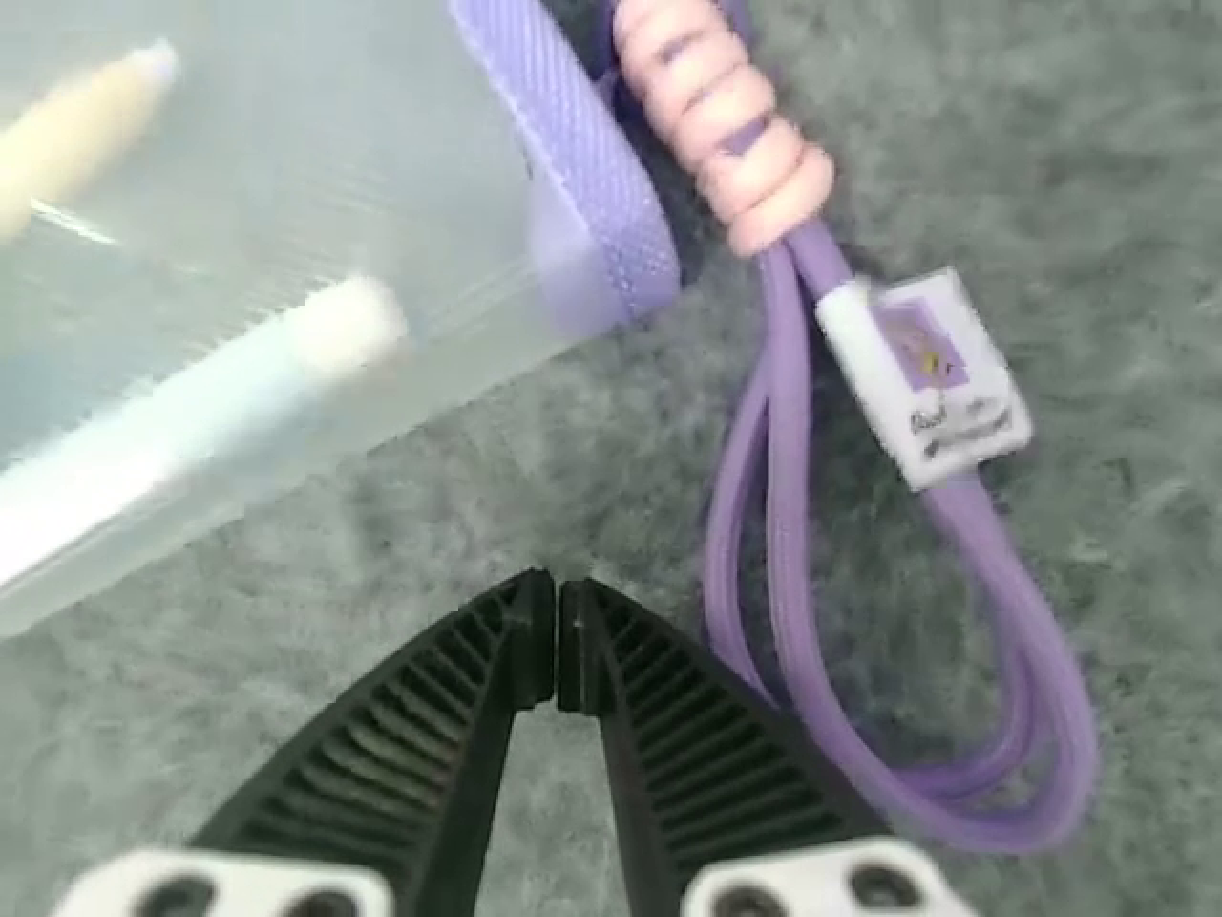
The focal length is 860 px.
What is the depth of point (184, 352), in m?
0.14
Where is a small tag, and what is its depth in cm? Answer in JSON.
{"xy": [930, 381], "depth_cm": 12.2}
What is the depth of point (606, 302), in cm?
12.9
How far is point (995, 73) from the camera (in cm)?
13.7
